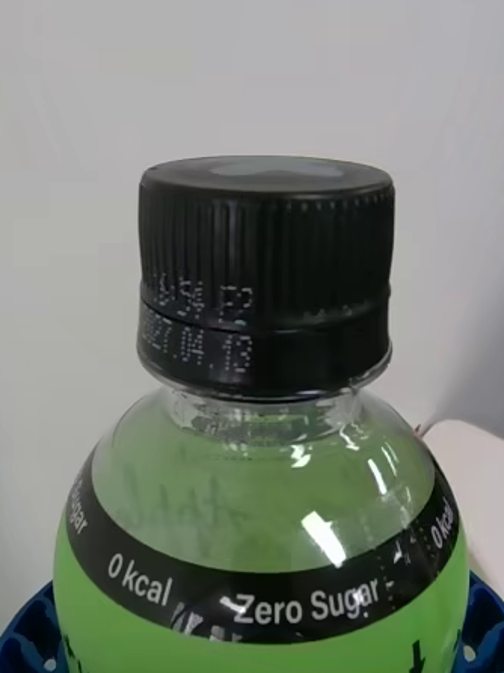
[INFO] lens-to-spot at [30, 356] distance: 25.2 centimeters.
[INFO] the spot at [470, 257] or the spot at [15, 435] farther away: The spot at [470, 257].
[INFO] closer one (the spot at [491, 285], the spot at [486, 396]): The spot at [491, 285].
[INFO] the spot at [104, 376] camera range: 28.8 centimeters.
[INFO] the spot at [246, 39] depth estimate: 27.1 centimeters.
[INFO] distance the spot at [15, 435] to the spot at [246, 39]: 20.4 centimeters.
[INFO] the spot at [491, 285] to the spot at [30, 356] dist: 53.7 centimeters.
